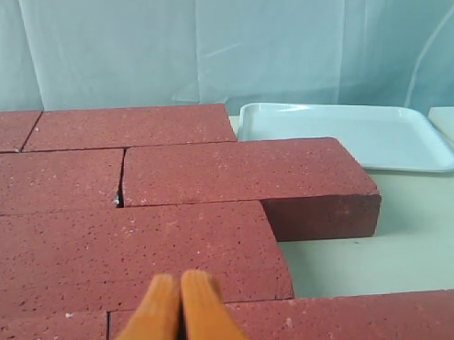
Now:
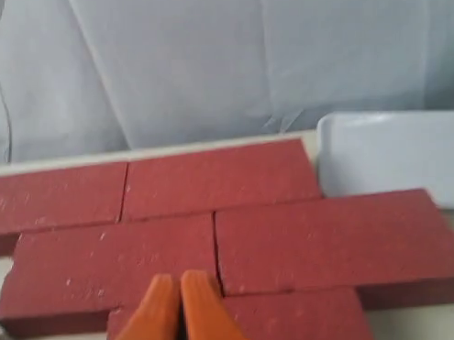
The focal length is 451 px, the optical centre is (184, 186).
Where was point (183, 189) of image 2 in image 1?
[96, 131]
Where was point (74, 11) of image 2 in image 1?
out of view
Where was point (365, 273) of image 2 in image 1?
[272, 191]
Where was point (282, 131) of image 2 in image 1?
hidden
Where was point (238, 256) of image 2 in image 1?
[143, 178]
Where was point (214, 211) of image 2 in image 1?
[125, 147]
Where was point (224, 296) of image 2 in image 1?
[123, 207]
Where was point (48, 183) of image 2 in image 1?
out of view
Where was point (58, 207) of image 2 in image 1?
out of view
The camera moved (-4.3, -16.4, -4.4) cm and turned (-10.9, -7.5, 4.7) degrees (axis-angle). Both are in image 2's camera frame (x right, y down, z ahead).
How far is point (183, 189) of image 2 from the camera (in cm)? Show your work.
Match in image 1: (96, 131)
Lens distortion: small
Without the rotation = (96, 131) rotated by (10.9, 7.5, -4.7) degrees = (146, 48)
Parallax in y = 48 - 189 = -141 px
Pixels from centre = 48 - 186 = -138 px
Depth = (focal length · move down - pixels from centre · move ahead) / parallax = (451 · (-16.4) - (-138) · (-4.4)) / (-141) = (-7396.4 - 607.2) / (-141) = -8003.6 / (-141) = 56.8 cm
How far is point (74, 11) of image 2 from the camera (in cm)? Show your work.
Match in image 1: out of view, so can't triangulate
Depth by eye ≈ 62.7 cm
